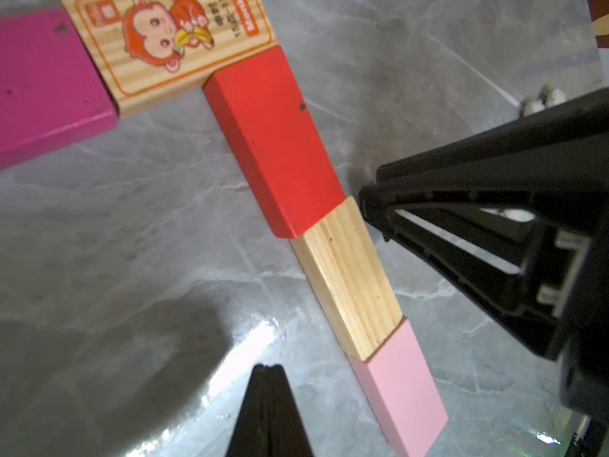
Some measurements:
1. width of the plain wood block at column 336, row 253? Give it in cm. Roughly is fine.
3 cm
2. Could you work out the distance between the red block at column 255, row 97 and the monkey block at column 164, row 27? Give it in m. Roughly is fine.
0.03 m
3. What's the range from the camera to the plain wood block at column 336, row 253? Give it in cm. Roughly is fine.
12 cm
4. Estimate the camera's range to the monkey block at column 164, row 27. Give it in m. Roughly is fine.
0.09 m
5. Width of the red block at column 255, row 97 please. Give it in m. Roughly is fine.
0.03 m
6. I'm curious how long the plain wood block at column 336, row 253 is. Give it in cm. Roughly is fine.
6 cm
